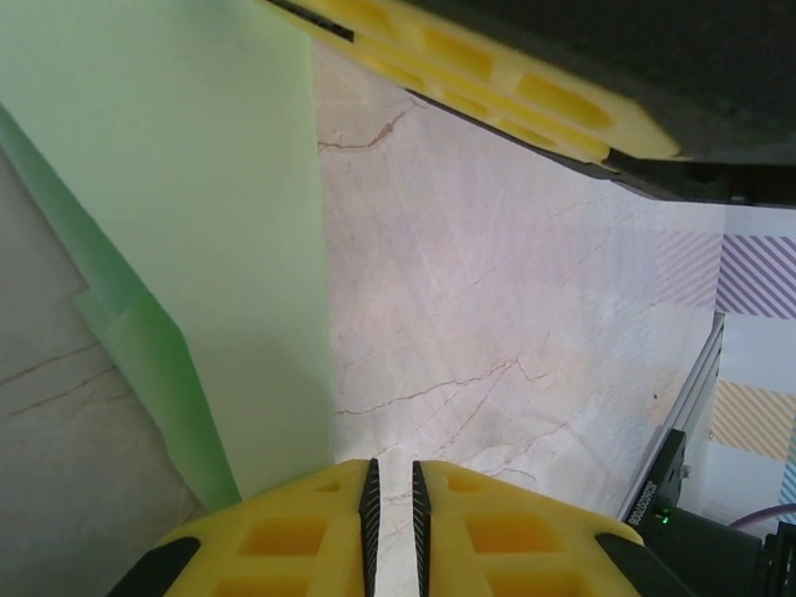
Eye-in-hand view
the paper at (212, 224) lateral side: Left.
